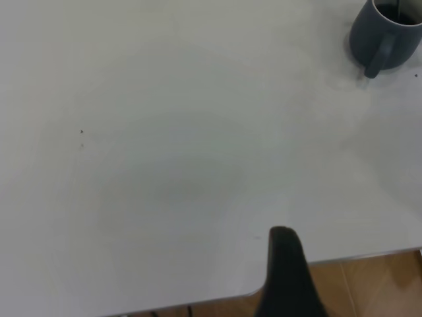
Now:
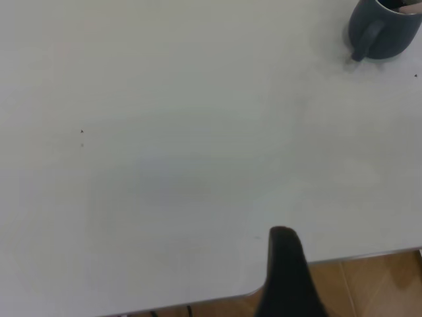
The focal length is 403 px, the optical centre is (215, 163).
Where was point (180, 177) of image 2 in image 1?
[181, 177]
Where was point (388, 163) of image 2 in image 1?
[388, 163]
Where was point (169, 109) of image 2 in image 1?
[169, 109]
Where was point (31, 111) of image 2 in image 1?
[31, 111]
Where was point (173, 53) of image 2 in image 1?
[173, 53]
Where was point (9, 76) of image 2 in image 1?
[9, 76]
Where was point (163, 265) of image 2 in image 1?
[164, 266]
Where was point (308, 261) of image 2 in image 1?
[309, 261]
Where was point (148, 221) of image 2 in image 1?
[148, 221]
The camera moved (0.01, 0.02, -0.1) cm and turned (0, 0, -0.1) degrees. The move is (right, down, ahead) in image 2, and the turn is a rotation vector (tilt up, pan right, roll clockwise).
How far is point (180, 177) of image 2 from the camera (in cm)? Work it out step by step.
In image 1: (181, 177)
Lens distortion: small
With the camera's turn undone = (181, 177) rotated by (0, 0, 0.1) degrees = (181, 177)
Shift in x = 181 - 180 = 1 px, too small to triangulate
Depth by eye ≈ 51.0 cm
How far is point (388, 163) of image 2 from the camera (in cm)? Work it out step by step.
In image 1: (388, 163)
Lens distortion: small
With the camera's turn undone = (388, 163) rotated by (0, 0, 0.1) degrees = (388, 163)
Shift in x = 388 - 388 = 0 px, too small to triangulate
Depth by eye ≈ 52.1 cm
